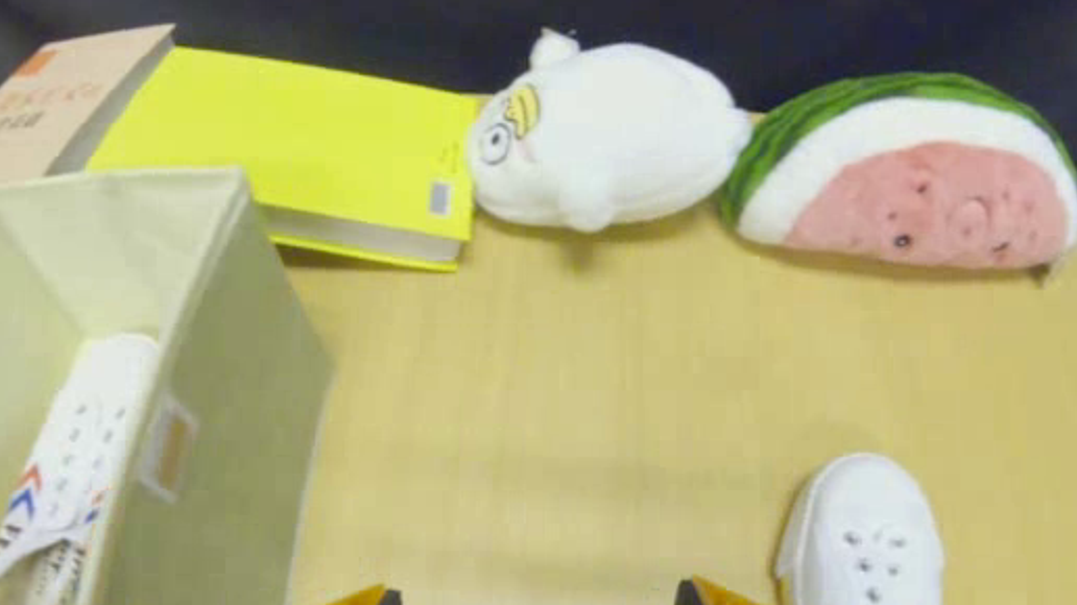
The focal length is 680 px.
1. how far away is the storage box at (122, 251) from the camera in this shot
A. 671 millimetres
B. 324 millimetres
B
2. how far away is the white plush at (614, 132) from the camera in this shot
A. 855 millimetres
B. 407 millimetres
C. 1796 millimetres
B
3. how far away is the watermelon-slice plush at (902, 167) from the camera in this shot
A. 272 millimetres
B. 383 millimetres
B
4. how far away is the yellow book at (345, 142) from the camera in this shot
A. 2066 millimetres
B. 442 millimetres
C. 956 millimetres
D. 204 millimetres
B
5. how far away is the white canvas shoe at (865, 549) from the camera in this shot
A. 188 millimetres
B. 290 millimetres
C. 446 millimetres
B
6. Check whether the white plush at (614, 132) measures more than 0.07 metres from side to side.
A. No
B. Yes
B
